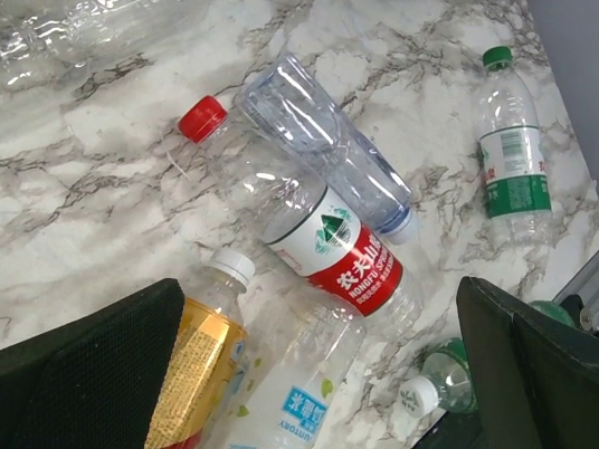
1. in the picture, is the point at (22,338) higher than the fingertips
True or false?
false
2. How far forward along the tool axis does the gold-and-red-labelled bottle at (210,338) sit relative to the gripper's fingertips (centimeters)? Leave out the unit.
4.7
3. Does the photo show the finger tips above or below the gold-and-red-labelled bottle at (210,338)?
above
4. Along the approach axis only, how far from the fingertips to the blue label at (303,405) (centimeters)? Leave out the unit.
2.7
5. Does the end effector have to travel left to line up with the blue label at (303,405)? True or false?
true
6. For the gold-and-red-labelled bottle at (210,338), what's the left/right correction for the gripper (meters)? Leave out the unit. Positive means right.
-0.067
